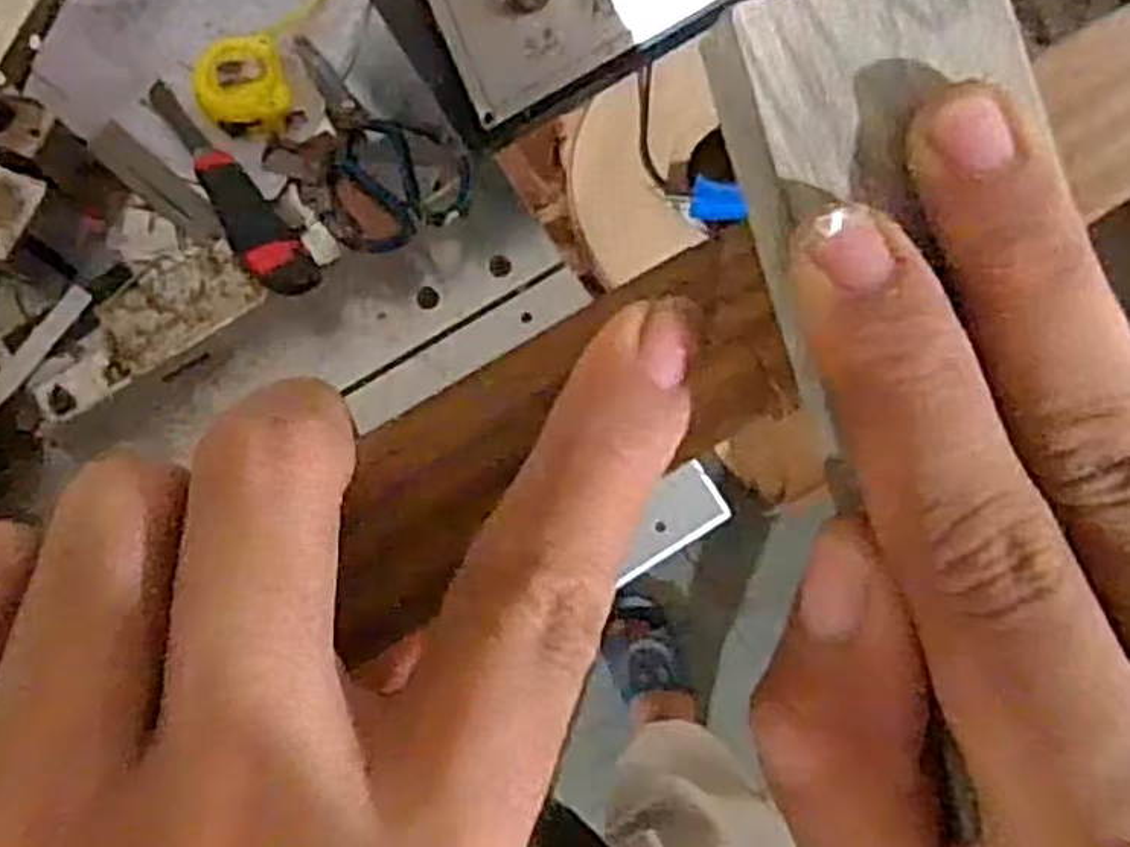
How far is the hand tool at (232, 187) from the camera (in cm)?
71.8
